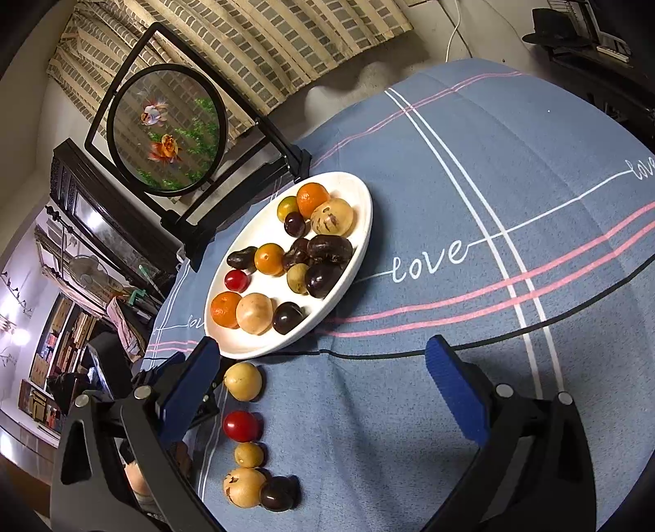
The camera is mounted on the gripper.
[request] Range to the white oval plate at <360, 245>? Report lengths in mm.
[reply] 195 millimetres from the camera.
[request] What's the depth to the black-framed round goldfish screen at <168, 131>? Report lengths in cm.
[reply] Roughly 37.3 centimetres.
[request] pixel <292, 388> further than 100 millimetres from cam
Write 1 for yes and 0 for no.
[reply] 1
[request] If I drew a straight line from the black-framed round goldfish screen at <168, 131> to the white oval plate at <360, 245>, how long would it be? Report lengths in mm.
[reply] I'd say 458 millimetres.
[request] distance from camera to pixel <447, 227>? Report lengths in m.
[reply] That's 0.185 metres.
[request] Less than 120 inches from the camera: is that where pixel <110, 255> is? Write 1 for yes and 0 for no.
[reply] 1
